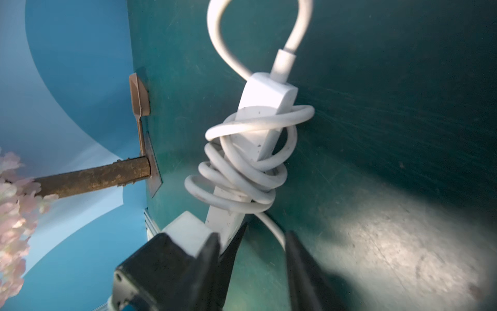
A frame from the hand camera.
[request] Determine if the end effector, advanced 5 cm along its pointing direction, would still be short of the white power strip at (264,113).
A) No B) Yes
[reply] A) No
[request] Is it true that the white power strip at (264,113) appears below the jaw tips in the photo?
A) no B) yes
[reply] A) no
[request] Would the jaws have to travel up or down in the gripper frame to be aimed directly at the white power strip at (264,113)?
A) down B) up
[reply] B) up
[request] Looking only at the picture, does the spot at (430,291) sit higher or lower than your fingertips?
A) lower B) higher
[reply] A) lower
